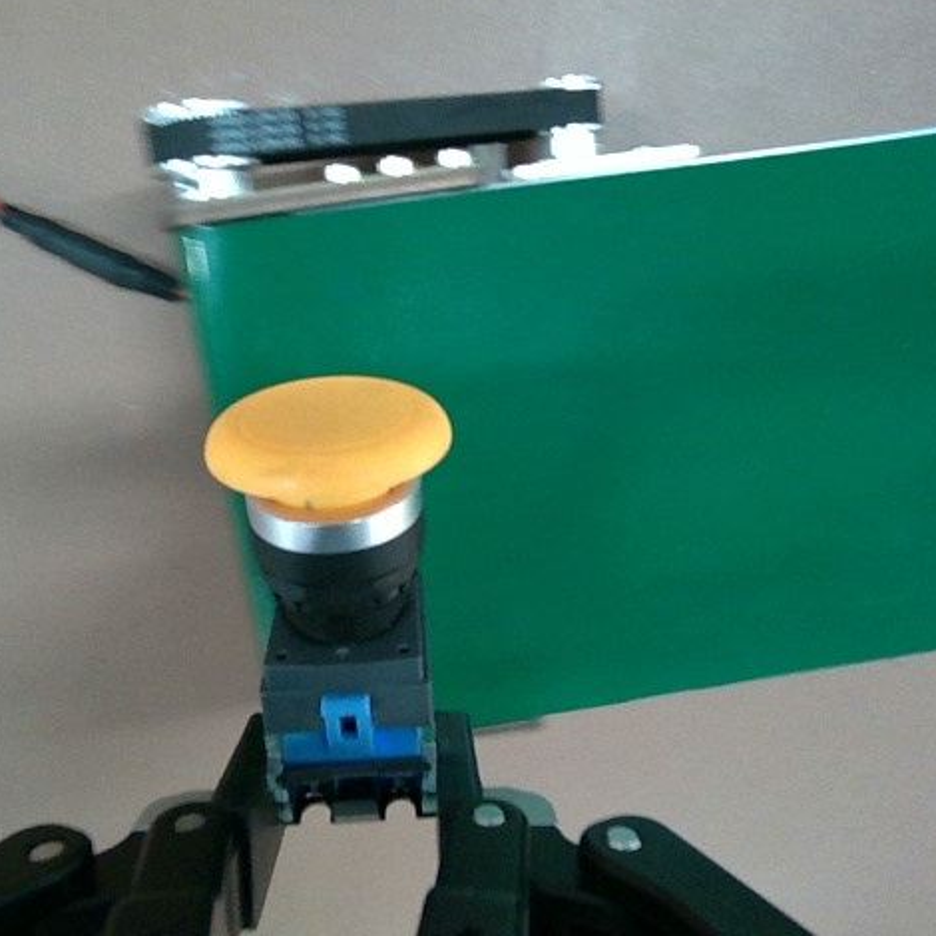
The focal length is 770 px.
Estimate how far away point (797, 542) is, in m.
0.216
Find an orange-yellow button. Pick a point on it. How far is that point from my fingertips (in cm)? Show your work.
Where the fingertips would meet: at (360, 758), depth: about 16.4 cm
Orange-yellow button: at (329, 443), depth: about 10.9 cm
Ahead = object depth - fingertip depth = 10.9 - 16.4 = -5.5 cm
Right of the fingertips: about -0.1 cm
Down from the fingertips: about -6.6 cm
Straight-line distance = sqrt(ahead^2 + right^2 + down^2) = sqrt((-5.5)^2 + (-0.1)^2 + (-6.6)^2) = 8.6 cm
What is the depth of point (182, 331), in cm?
26.0
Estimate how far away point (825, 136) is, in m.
0.256
